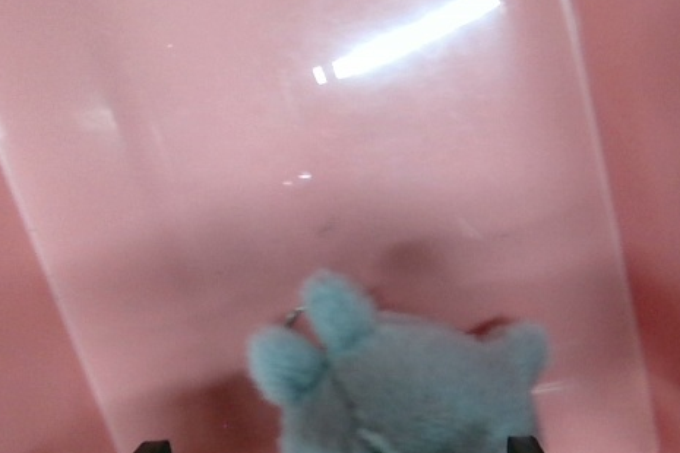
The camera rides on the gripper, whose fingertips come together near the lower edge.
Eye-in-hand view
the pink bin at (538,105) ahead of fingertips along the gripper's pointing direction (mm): 49
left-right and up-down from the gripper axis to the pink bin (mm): 69 to the right, then 104 up
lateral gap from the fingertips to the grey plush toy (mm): 19 to the right
